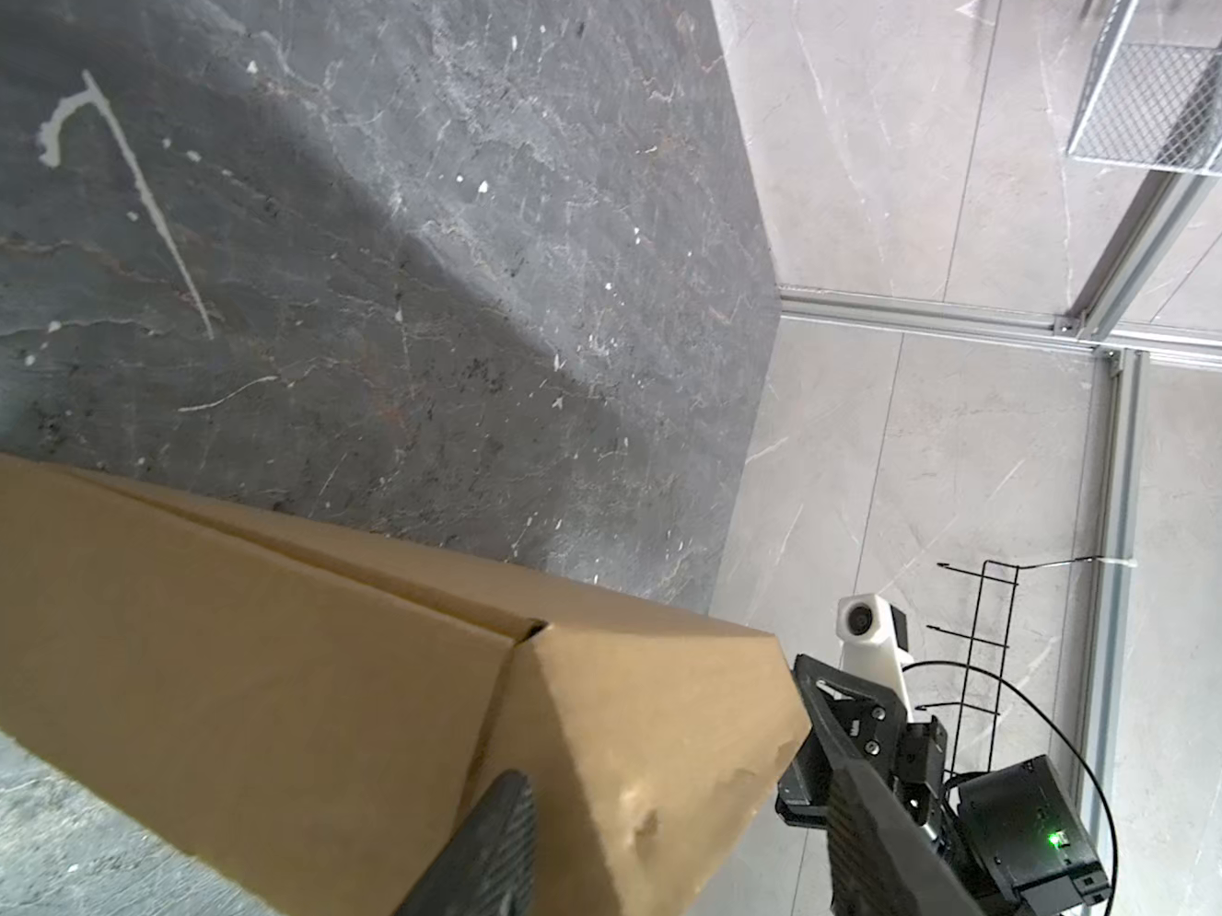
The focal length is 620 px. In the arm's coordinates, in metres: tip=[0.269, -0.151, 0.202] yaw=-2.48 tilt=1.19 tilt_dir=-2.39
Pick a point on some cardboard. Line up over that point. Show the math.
Cardboard: pixel (290, 682)
Where the gripper would land: (590, 779)
Gap right in the picture ≈ -0.005 m
Gap up in the picture ≈ 0.004 m
Picture right, in the arm's axes = (cos(yaw), sin(yaw)) = (cos(-2.48), sin(-2.48)) = (-0.789, -0.614)
Picture up, in the arm's axes = (-sin(yaw), cos(yaw)) = (0.614, -0.789)
Move = gap right * picture right + gap up * picture up = -0.005 * (-0.789, -0.614) + 0.004 * (0.614, -0.789) = (0.006, 0.000) m
Target = tip + move = (0.269, -0.151) + (0.006, 0.000) = (0.275, -0.151) m
Distance to move = sqrt(0.006^2 + 0.000^2) = 0.006 m
Lined up before the move (within 0.02 m)? 0.006 < 0.02, so yes
